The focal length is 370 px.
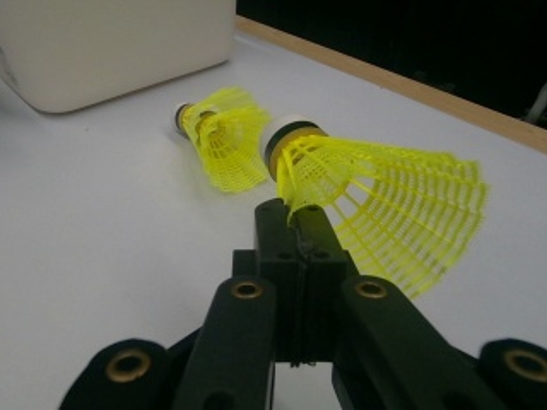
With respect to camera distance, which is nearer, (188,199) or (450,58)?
(188,199)

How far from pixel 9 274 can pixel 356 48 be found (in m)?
1.518

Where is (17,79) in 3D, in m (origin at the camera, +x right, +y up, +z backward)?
(-0.224, 0.110, -0.312)

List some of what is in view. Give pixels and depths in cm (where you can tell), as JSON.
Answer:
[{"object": "white bin", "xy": [105, 43], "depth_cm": 32.4}, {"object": "yellow shuttlecock", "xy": [380, 197]}]

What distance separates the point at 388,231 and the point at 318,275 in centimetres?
8.9

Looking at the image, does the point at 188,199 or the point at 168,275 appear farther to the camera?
the point at 188,199

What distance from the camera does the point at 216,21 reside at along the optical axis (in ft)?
1.307

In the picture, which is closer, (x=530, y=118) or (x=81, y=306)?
(x=81, y=306)

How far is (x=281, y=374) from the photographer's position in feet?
0.594

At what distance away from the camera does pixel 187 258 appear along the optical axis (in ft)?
0.750

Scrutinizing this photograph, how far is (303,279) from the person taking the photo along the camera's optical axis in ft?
0.272

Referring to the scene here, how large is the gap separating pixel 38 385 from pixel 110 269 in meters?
0.070

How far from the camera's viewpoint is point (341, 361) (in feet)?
0.253

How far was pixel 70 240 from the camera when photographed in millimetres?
231

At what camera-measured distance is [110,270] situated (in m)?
0.217

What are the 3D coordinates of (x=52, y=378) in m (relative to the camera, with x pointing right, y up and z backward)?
(-0.105, -0.082, -0.169)

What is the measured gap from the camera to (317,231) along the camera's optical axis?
0.312 ft

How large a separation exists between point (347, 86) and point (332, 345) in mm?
391
